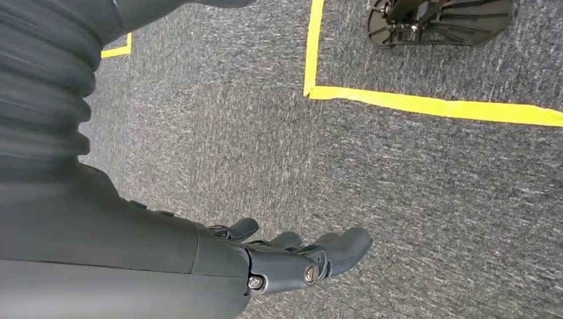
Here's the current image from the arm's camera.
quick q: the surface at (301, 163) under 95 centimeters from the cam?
yep
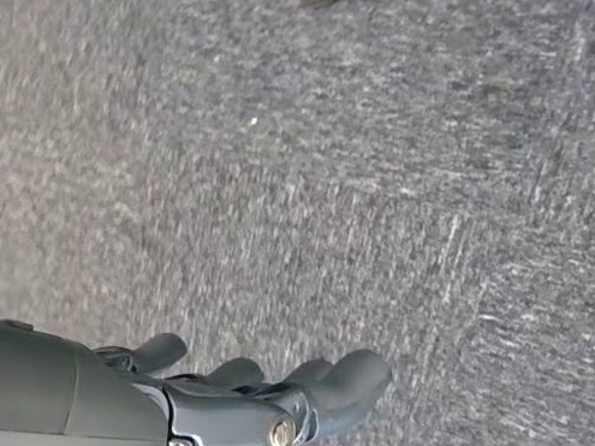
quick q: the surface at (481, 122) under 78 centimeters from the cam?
yep
